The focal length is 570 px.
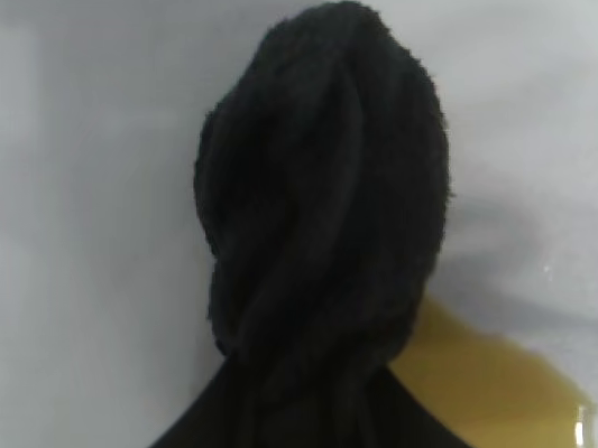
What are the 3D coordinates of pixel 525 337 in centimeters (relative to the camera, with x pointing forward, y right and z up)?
(12.9, 5.0, -2.5)

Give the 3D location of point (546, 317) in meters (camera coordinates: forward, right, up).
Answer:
(0.128, 0.054, -0.021)

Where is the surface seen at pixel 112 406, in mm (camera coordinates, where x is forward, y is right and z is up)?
(156, -51, -50)

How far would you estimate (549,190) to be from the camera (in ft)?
0.414

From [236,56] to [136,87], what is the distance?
2.8 centimetres

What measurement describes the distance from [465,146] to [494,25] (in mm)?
27

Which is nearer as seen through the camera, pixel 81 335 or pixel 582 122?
pixel 582 122

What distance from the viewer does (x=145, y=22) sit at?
14.5 centimetres

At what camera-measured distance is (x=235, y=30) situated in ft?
0.461

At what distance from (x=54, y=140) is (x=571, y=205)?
0.128 metres

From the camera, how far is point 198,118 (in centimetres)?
14.4

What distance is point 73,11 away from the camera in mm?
150

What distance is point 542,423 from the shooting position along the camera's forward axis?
0.426 feet

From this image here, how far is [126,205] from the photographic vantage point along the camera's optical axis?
151mm

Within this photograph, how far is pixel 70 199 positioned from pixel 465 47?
0.349 feet

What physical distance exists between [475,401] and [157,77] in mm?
110

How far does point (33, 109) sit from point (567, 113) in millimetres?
132

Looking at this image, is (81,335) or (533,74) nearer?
(533,74)

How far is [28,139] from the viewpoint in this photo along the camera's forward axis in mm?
155

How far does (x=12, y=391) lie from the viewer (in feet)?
0.535
